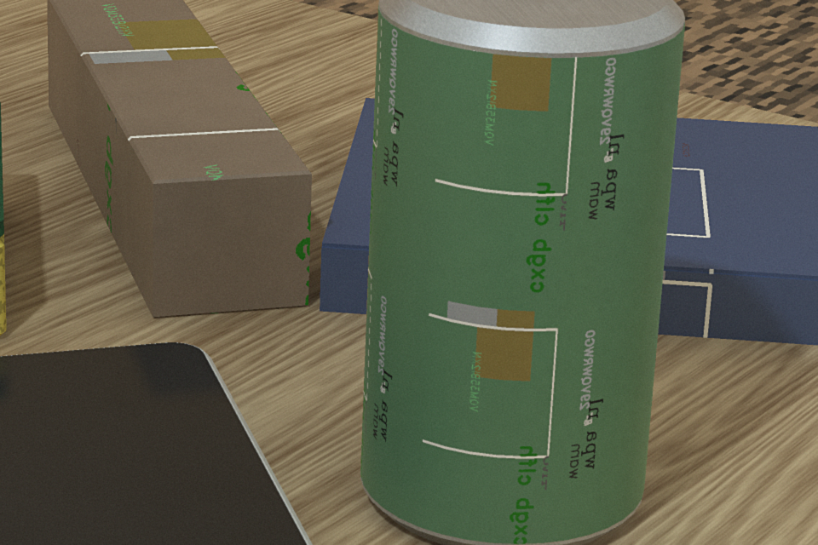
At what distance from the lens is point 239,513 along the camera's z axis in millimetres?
538

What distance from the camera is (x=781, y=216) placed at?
0.692 meters

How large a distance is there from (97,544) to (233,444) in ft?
0.187

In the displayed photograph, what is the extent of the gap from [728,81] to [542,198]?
2.403 metres

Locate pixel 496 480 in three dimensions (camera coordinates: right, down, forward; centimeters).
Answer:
(1.9, 4.5, 53.1)

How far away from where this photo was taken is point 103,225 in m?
0.718

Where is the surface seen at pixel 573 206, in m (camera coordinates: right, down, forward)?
(0.034, -0.014, 0.508)

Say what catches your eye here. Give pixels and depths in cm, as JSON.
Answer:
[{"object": "can", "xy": [516, 263], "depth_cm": 51.2}]

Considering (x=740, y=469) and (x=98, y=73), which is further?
(x=98, y=73)

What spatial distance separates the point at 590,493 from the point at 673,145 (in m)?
0.079

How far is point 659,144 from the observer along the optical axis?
1.699 feet

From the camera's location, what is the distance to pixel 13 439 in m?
0.567

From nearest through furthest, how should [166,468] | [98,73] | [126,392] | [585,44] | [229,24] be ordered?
1. [585,44]
2. [166,468]
3. [126,392]
4. [98,73]
5. [229,24]

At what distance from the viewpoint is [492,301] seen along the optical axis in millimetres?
516

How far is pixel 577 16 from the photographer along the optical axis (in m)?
0.505

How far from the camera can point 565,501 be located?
1.758ft

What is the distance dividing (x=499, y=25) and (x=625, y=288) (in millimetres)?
66

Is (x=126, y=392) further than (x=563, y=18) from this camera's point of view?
Yes
